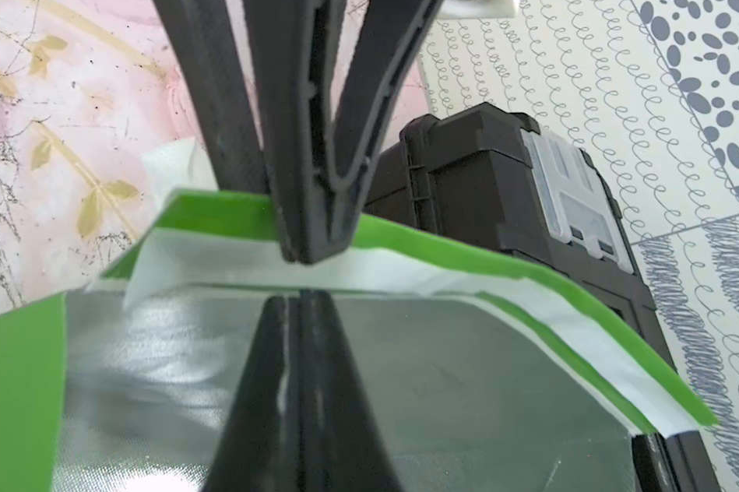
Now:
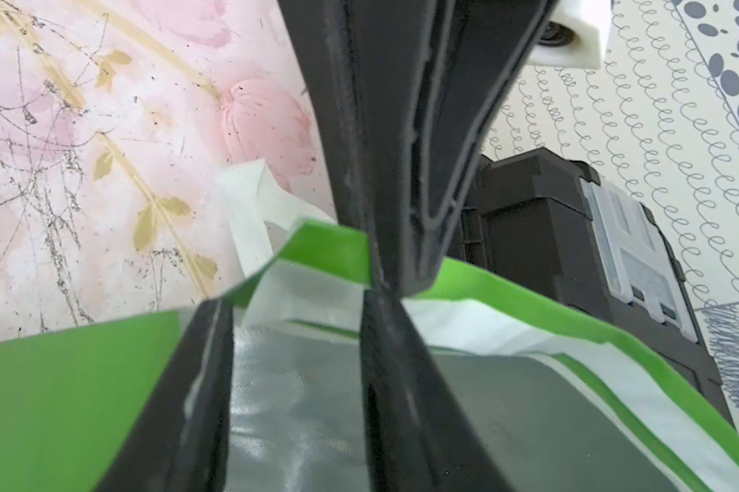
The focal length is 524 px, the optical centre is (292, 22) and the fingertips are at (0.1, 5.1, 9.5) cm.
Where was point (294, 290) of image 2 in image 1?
[183, 257]
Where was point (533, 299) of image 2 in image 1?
[445, 245]
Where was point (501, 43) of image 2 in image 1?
out of view
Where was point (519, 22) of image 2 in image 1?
out of view
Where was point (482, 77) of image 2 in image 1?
[393, 26]
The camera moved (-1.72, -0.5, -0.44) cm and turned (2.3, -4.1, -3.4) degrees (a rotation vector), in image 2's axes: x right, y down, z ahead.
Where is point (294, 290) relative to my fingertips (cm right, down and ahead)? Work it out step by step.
Match in image 1: (183, 257)
Lens distortion: small
Without the rotation = (183, 257) rotated by (-2.3, 4.1, 3.4) degrees = (206, 274)
Disparity in x = 206 - 294 = -88 px
Pixels from centre = 206 - 292 = -86 px
Depth = (focal length × move right - pixels from centre × move ahead) / disparity = (524 × (-1.72) - (-86) × (-0.44)) / (-88) = (-901.28 - 37.84) / (-88) = -939.12 / (-88) = 10.7 cm
Right of the camera ≈ 0.0 cm
Down from the camera ≈ 5.1 cm
Offset = (right, down, depth) - fingertips = (0.0, 5.1, 10.7) - (0.1, 5.1, 9.5) = (-0.1, 0.0, 1.2) cm
Between the fingers? maybe
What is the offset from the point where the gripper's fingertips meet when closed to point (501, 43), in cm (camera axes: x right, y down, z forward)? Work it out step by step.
Match in image 1: out of view, so can't triangulate
Depth ≈ 11.5 cm
Right of the camera = (x - centre x) × depth / focal length = (501 - 292) × 11.5 / 524 = 4.6 cm
Down from the camera = (y - centre y) × depth / focal length = (43 - 22) × 11.5 / 524 = 0.5 cm
Offset = (right, down, depth) - fingertips = (4.6, 0.5, 11.5) - (0.1, 5.1, 9.5) = (4.5, -4.6, 2.0) cm
Between the fingers? no
